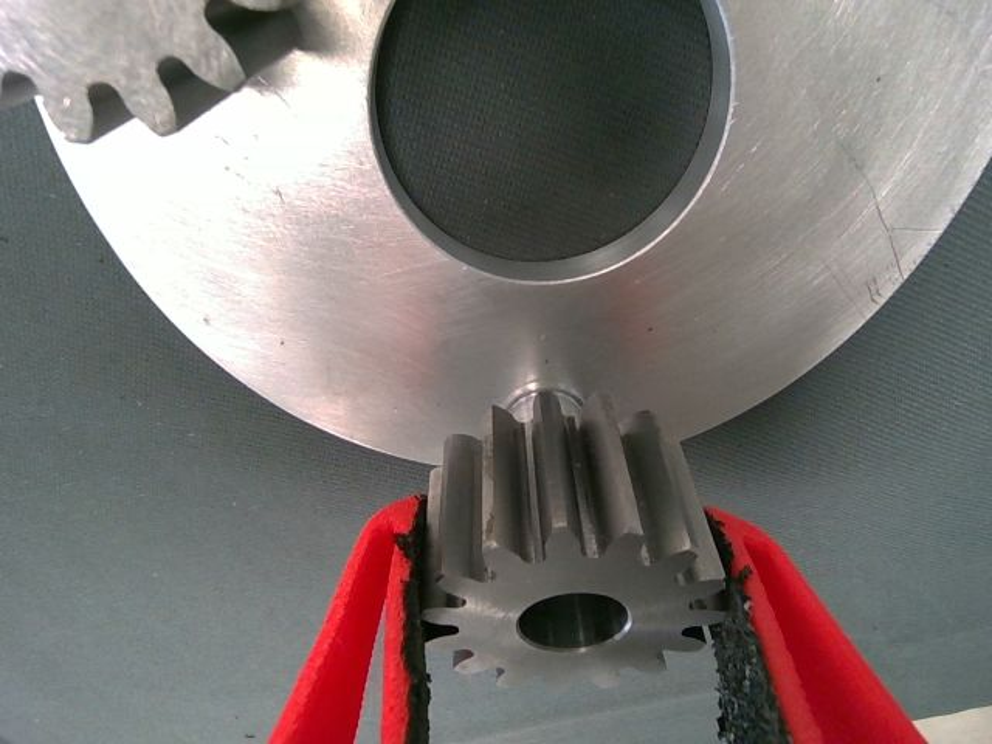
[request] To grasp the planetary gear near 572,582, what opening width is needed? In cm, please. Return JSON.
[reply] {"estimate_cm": 3.7}
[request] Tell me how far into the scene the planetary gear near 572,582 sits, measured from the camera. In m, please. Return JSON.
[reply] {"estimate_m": 0.075}
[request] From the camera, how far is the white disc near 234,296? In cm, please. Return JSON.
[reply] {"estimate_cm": 9.4}
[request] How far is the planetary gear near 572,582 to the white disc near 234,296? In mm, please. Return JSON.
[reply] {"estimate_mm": 67}
